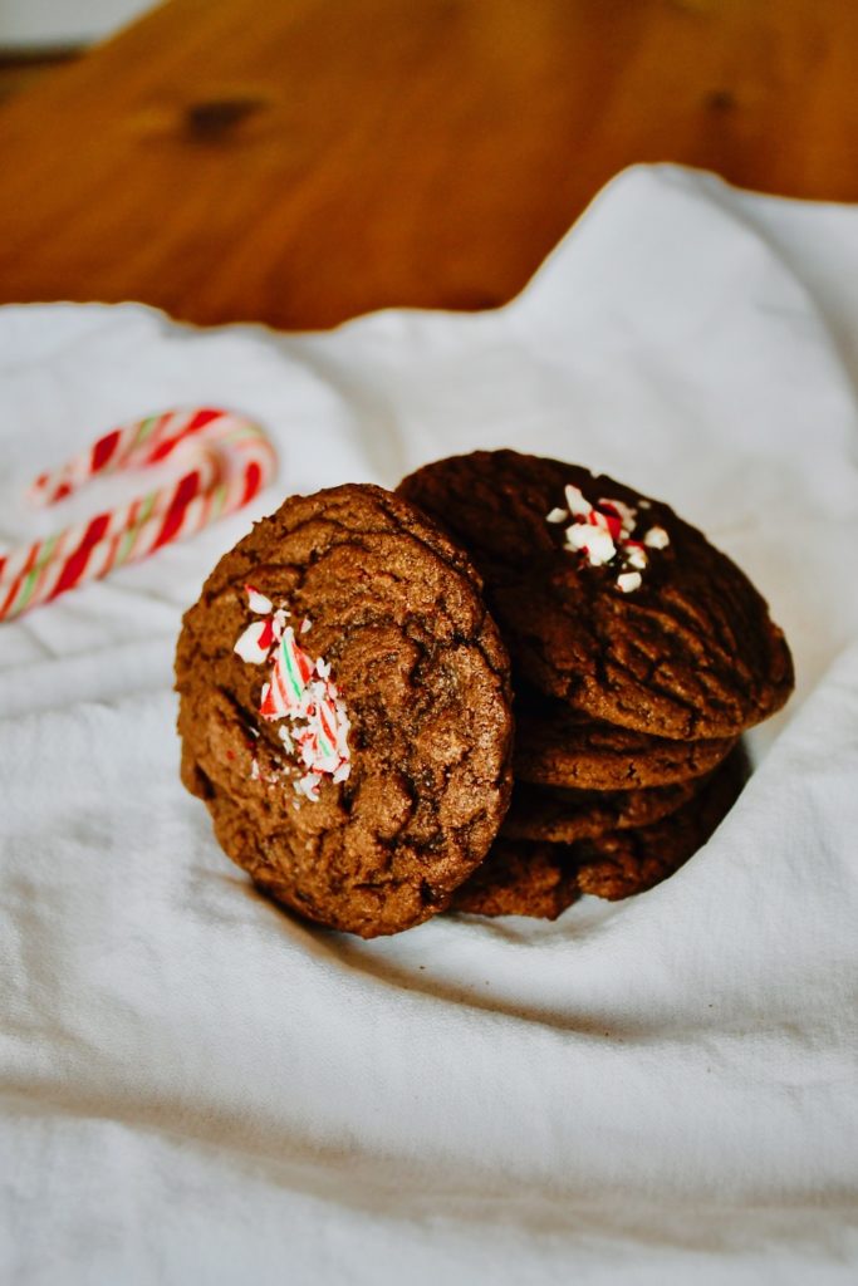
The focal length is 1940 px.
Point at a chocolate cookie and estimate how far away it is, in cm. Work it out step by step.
Pixel: (346, 710)
Endpoints: (319, 494), (373, 933)
Apparent size = √((373 − 319)² + (933 − 494)²) = 442 px
True size ≈ 7.3 cm
Distance = focal length × true size / apparent size = 1940 × 7.3 / 442 = 32.0 cm
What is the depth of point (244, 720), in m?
0.34
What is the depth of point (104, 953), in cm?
33.2
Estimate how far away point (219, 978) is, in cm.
32.5
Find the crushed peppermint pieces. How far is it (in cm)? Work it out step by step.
Pixel: (298, 698)
Endpoints: (251, 585), (336, 781)
Apparent size = √((336 − 251)² + (781 − 585)²) = 214 px
True size ≈ 3.5 cm
Distance = focal length × true size / apparent size = 1940 × 3.5 / 214 = 31.7 cm
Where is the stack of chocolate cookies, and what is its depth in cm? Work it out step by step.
Pixel: (434, 713)
Endpoints: (181, 730), (789, 657)
Apparent size = √((789 − 181)² + (730 − 657)²) = 612 px
True size ≈ 10.3 cm
Distance = focal length × true size / apparent size = 1940 × 10.3 / 612 = 32.7 cm
